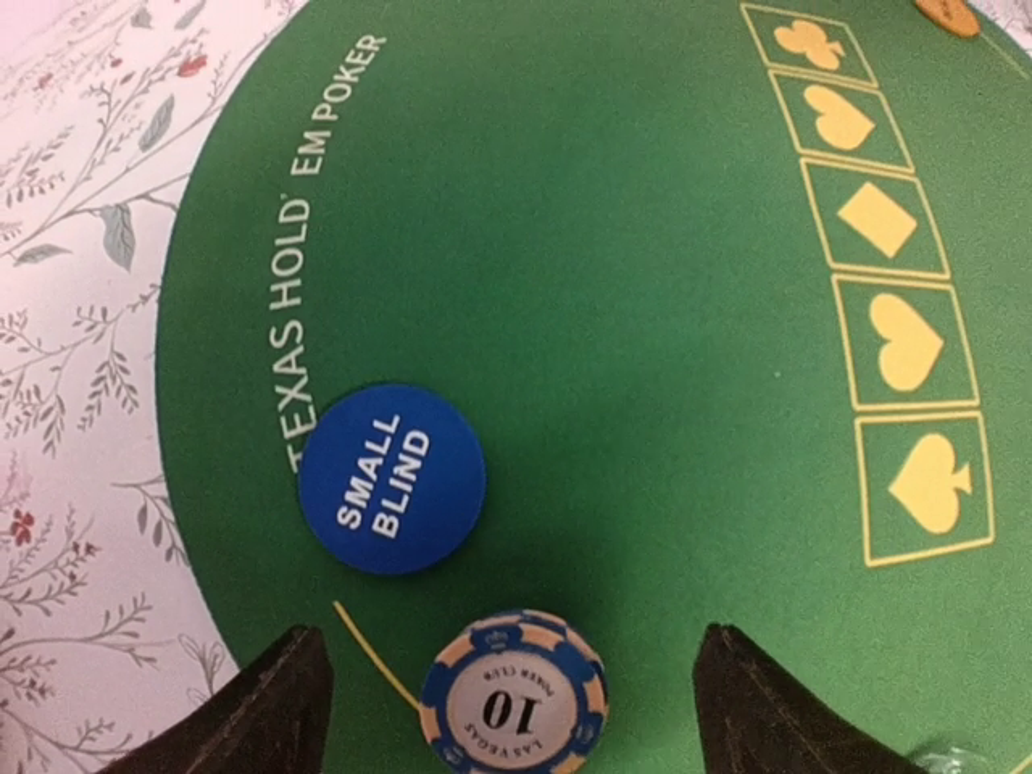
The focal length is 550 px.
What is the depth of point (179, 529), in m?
0.135
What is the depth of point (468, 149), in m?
0.164
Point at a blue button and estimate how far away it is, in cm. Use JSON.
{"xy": [392, 476], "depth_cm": 13.4}
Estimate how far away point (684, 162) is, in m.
0.161
